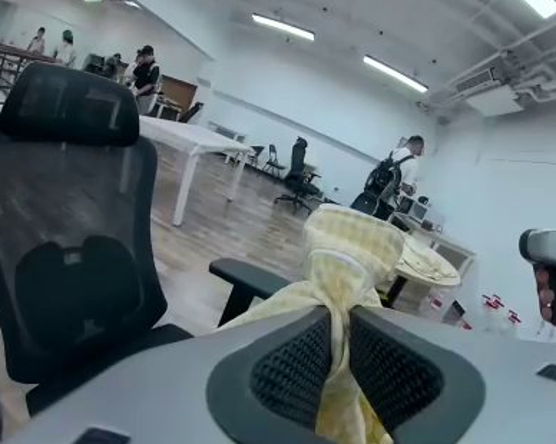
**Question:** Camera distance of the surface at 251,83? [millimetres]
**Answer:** 4963mm

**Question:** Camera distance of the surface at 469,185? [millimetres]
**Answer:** 2785mm

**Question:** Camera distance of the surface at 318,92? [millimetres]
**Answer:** 4697mm

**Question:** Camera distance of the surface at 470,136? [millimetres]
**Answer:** 3041mm

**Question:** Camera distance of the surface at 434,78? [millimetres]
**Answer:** 3056mm

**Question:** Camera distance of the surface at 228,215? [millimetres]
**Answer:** 2795mm

